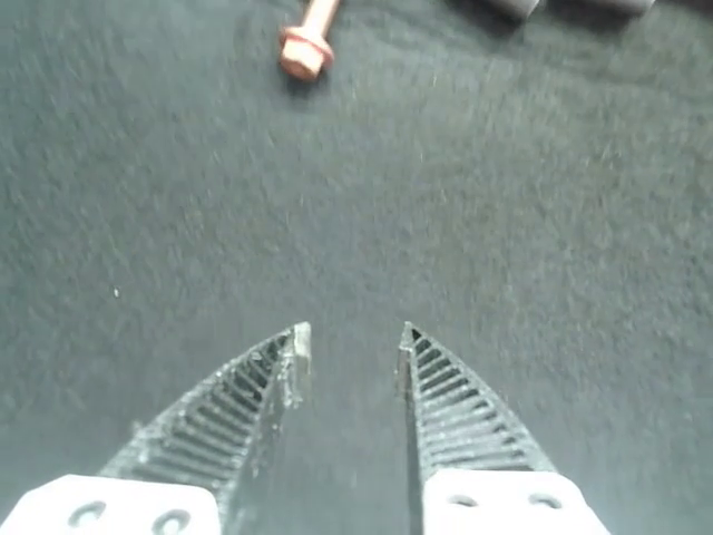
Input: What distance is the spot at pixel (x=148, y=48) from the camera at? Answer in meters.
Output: Approximately 0.177 m.
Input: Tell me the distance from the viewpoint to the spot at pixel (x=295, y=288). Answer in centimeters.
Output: About 18.0 cm from the camera.
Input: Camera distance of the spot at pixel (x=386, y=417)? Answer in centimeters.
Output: The camera is 18.3 cm from the spot at pixel (x=386, y=417).
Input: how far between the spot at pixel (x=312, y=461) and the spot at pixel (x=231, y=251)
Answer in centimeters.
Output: Best guess: 8.1 cm.
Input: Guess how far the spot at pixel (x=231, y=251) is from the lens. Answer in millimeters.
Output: I'd estimate 179 mm.
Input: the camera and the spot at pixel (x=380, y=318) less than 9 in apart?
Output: yes
